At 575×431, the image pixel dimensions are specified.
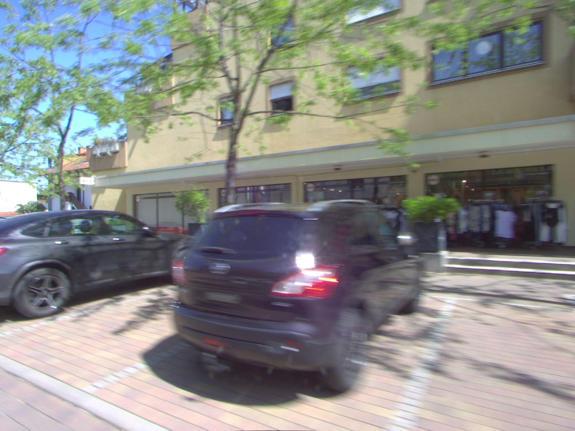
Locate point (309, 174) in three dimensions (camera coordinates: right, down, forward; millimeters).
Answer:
(842, -1558, 13927)

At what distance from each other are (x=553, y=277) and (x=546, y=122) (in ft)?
11.5

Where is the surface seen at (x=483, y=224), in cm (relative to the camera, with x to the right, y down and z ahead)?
(544, 24, 1006)

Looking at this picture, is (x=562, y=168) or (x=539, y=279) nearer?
(x=539, y=279)

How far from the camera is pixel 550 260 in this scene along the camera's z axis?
26.7ft

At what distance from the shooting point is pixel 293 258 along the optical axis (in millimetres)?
2816

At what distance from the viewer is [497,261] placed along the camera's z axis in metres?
8.11

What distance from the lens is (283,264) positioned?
270cm

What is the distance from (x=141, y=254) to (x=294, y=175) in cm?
850

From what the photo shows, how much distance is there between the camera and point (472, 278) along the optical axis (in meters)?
7.58

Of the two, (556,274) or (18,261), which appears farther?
(556,274)

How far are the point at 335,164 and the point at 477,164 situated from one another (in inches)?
169

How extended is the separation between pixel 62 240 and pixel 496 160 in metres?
11.3

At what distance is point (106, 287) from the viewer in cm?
732

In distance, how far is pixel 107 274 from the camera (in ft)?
20.0

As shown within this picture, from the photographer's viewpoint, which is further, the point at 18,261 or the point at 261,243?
the point at 18,261

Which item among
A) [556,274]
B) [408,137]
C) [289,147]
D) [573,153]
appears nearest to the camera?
[556,274]

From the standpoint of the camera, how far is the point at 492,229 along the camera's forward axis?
1001 cm

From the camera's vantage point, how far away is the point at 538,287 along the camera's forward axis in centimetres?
671

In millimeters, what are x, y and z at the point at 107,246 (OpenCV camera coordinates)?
(-3175, 529, 6085)

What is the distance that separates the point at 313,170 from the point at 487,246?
6.02m

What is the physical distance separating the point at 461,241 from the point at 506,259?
9.36 ft

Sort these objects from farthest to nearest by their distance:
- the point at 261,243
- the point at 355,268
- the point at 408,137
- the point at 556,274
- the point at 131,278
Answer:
the point at 408,137 → the point at 556,274 → the point at 131,278 → the point at 261,243 → the point at 355,268
